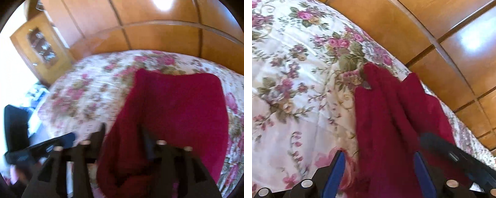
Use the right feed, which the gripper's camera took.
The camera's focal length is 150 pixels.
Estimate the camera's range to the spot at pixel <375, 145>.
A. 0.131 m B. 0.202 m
B.
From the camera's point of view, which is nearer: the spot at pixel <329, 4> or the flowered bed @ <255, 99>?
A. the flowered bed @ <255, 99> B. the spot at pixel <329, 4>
A.
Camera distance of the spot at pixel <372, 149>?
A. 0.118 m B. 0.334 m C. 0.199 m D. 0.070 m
C.
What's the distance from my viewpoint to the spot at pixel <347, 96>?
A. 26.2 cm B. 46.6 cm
A.
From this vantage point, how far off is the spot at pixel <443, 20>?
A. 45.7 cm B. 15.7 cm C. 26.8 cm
A.
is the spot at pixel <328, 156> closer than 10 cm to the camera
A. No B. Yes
A.
